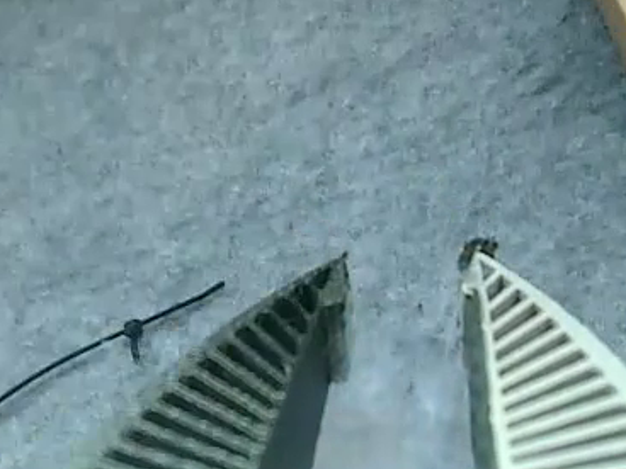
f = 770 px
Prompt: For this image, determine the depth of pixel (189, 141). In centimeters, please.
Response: 26.3 cm

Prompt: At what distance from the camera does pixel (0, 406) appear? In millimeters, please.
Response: 272 mm

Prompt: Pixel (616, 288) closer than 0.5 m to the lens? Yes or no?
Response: yes

